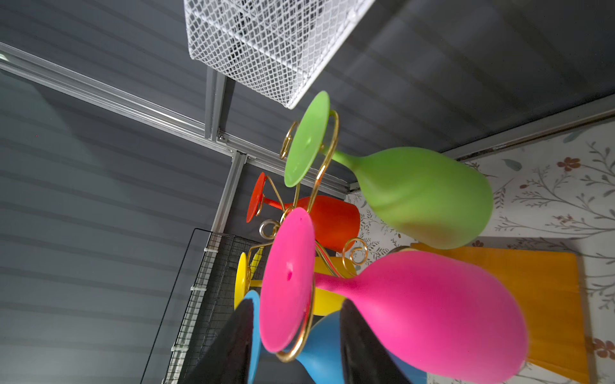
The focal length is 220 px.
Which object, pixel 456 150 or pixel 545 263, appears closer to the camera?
pixel 545 263

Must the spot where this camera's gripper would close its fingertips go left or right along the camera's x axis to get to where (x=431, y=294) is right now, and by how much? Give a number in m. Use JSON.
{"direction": "right", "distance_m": 0.090}

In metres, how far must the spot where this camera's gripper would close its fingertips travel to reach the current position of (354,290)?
0.069

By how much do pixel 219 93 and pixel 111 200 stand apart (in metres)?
0.374

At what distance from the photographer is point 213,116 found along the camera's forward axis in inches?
19.74

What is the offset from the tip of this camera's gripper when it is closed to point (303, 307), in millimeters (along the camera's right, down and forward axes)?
(5, 5, 11)

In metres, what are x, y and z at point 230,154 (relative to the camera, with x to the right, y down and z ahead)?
(-0.197, -0.091, 0.644)

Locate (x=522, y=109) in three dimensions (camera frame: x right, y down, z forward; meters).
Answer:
(0.346, -0.111, 0.329)

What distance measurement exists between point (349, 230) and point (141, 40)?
18.32 inches

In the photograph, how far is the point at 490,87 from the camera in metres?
0.306

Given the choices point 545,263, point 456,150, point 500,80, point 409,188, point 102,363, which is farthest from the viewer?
point 102,363

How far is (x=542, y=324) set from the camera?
9.68 inches

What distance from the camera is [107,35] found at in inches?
14.96

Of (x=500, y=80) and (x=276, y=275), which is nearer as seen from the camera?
(x=276, y=275)

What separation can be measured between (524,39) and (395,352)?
339 millimetres

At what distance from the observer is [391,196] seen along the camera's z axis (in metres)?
0.179

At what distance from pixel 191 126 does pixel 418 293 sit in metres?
0.629

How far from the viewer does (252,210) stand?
0.317 meters

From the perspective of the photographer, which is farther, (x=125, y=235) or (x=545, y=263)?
(x=125, y=235)

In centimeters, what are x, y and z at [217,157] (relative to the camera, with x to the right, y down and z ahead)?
(-23.1, -8.0, 63.5)

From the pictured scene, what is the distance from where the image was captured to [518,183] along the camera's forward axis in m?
0.318

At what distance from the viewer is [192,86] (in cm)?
46.2

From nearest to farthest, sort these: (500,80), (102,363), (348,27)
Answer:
(348,27), (500,80), (102,363)

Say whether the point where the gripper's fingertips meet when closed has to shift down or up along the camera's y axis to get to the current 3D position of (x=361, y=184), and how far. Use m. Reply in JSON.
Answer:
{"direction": "up", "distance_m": 0.053}

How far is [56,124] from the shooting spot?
505mm

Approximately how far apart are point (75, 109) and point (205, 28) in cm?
59.2

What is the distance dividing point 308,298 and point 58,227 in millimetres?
647
